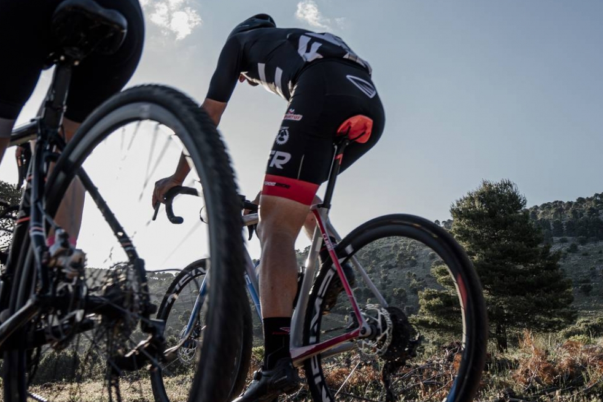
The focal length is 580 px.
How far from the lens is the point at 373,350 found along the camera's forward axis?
9.38 ft

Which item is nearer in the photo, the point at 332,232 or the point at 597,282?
the point at 332,232

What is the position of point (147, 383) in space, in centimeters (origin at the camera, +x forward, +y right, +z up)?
(438, -110, -133)

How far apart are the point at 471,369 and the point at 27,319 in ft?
5.59

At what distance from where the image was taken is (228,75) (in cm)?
359

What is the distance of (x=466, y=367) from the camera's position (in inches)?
96.0

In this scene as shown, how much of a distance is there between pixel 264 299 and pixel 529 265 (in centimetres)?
2977

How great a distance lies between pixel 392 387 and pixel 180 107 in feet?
6.63

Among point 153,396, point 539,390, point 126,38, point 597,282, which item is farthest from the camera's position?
point 597,282

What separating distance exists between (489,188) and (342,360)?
30.4 metres

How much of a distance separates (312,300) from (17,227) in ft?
4.71

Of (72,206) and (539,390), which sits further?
(539,390)

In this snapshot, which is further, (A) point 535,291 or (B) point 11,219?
(A) point 535,291

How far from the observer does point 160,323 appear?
1.78 metres

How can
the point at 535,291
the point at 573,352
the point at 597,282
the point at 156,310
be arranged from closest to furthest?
the point at 156,310 < the point at 573,352 < the point at 535,291 < the point at 597,282

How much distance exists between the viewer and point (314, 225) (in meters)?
3.30

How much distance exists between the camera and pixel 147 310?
6.16 feet

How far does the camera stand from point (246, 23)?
12.3 ft

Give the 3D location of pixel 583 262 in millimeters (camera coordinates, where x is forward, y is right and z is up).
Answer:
(59890, 30800, -6689)

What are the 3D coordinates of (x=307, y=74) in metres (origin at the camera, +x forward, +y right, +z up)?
(3.16, 0.05, 0.69)

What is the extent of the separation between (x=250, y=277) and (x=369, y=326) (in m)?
1.02

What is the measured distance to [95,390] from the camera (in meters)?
2.28

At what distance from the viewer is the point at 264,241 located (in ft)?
10.2
